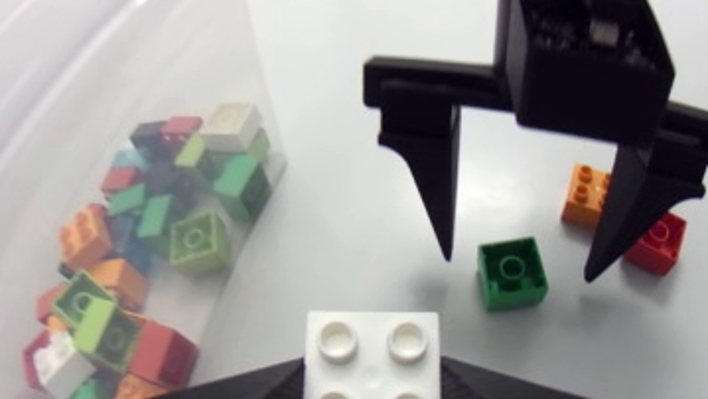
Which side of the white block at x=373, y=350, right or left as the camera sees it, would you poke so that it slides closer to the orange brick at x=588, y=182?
left
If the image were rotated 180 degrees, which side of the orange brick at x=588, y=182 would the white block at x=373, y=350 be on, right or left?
right
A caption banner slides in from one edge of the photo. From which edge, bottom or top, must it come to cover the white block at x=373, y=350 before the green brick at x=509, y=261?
bottom
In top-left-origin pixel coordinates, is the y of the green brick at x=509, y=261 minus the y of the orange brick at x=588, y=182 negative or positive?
positive
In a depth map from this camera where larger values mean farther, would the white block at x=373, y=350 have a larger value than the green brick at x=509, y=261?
no
